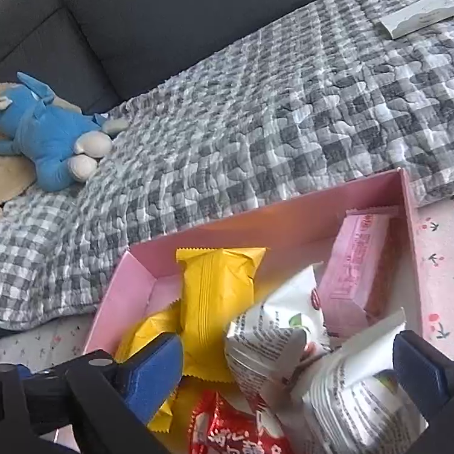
The photo shows the red packet @ 225,433, relative to the pink box @ 299,229, on the left.
The side of the image the yellow pack @ 218,278 must move toward to reach the pink box @ 299,229 is the right.
the depth move for the red packet @ 225,433 to reach the pink box @ 299,229, relative to the camera, is farther
Against the white packet @ 279,335, in depth from the camera, the pink box @ 299,229 is farther.
The pink box @ 299,229 is the target; the vertical direction the red packet @ 225,433 needs to travel in the image is up.
Toward the red packet @ 225,433, the white packet @ 279,335 must move in the image in this vertical direction: down.
The yellow pack @ 218,278 reaches the white packet @ 279,335 after moving, by the camera's directions, 4 centimeters to the right, 2 centimeters down and 8 centimeters back.
